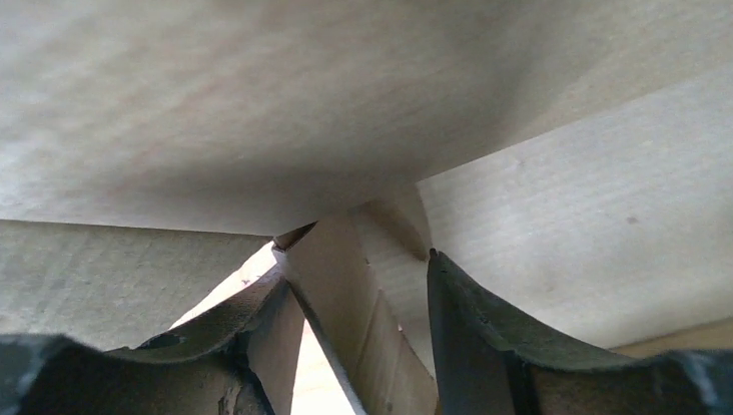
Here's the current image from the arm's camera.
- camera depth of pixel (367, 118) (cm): 10
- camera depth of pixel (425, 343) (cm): 17
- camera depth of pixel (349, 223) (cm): 15
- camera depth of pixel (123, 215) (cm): 12
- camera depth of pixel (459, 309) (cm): 10
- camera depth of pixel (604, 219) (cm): 15
